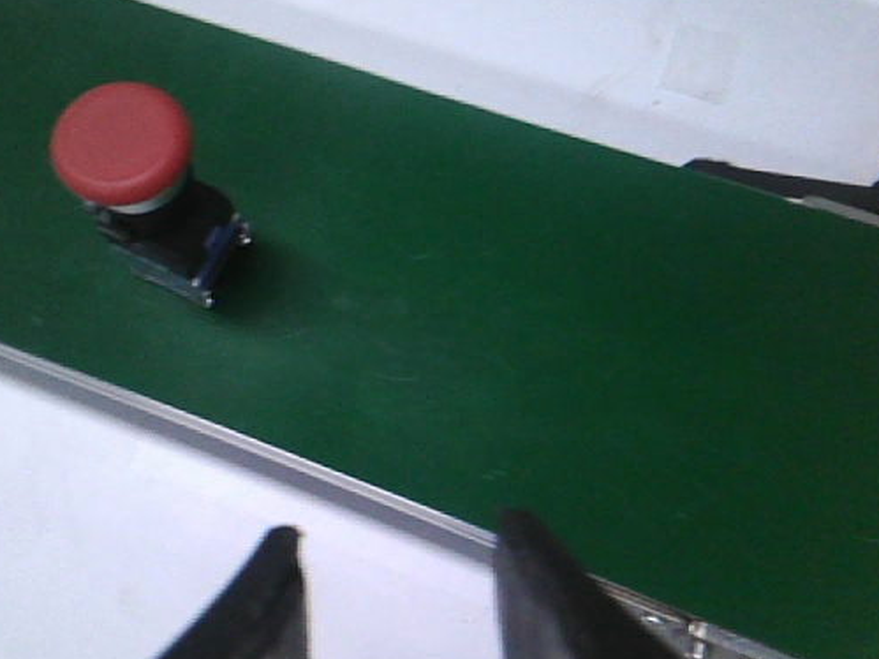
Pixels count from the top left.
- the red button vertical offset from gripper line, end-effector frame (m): up by 0.04
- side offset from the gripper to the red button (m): left by 0.07
